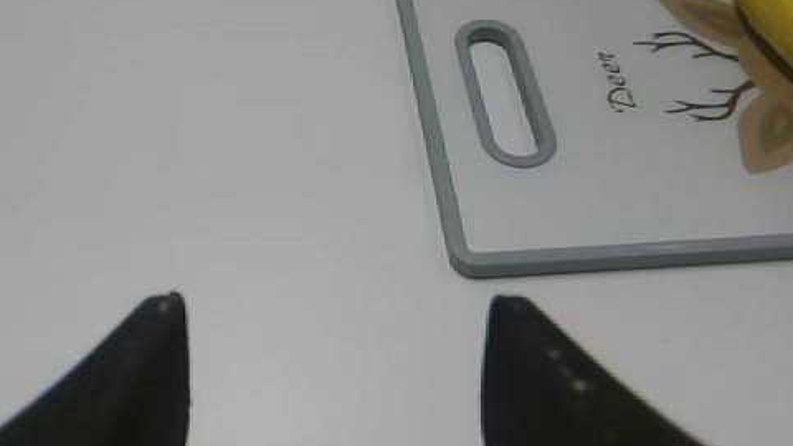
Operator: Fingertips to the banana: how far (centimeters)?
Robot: About 43.1 cm.
